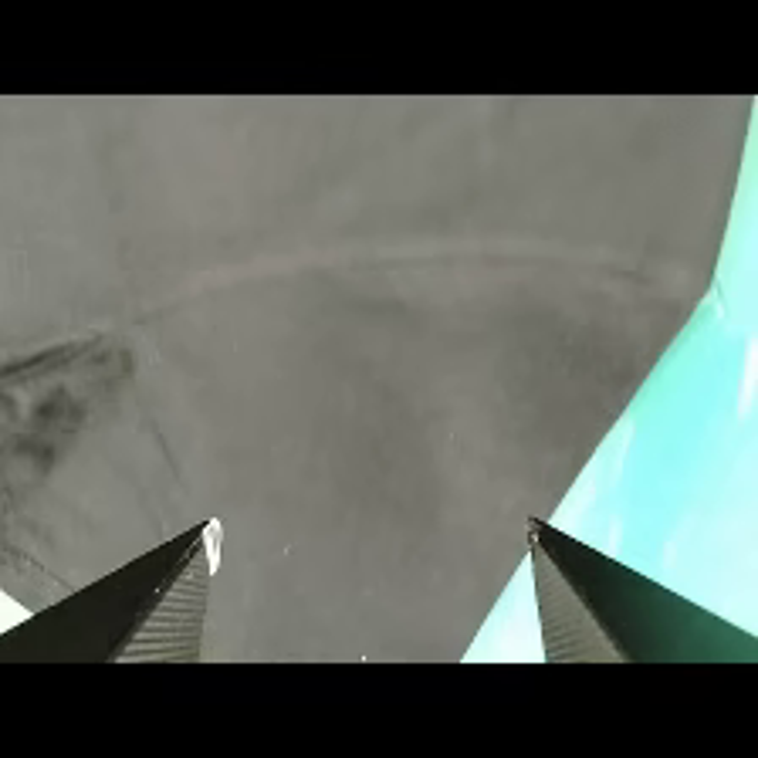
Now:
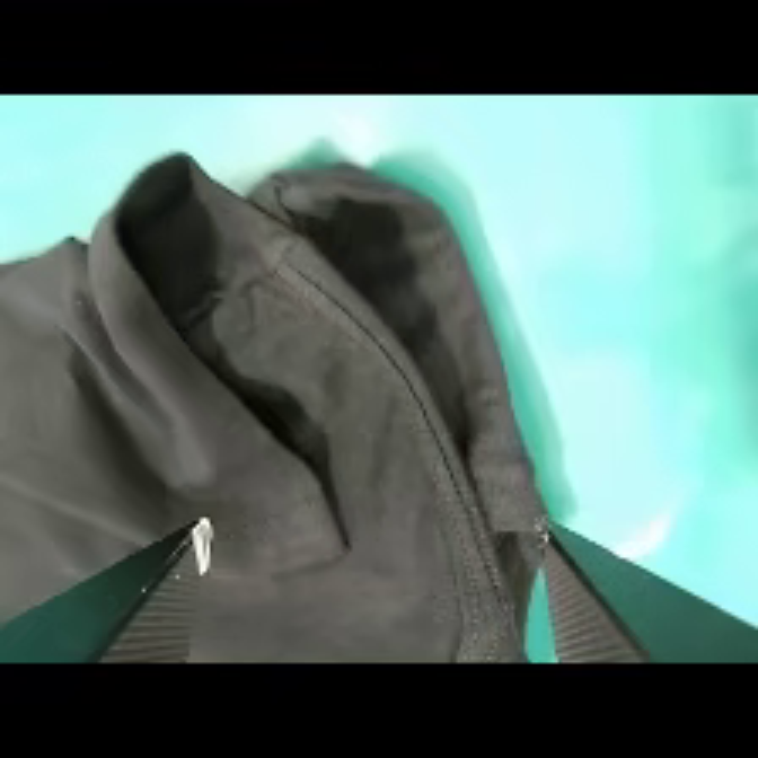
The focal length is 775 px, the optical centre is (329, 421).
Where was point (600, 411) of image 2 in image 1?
out of view
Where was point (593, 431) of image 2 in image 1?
out of view
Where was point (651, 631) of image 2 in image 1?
on the gripper
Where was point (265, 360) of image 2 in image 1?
out of view
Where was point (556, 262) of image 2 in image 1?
out of view
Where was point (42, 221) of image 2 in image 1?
out of view
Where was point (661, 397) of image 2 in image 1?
out of view
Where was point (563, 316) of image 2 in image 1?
out of view
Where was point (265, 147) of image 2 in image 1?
out of view
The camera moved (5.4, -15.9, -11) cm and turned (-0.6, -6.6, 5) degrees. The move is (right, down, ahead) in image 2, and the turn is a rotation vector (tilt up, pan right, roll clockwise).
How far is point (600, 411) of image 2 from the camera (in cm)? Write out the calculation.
Same point in image 1: out of view, so can't triangulate
Depth by eye ≈ 26.5 cm
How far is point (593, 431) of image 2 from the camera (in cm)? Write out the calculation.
Same point in image 1: out of view, so can't triangulate
Depth by eye ≈ 26.8 cm
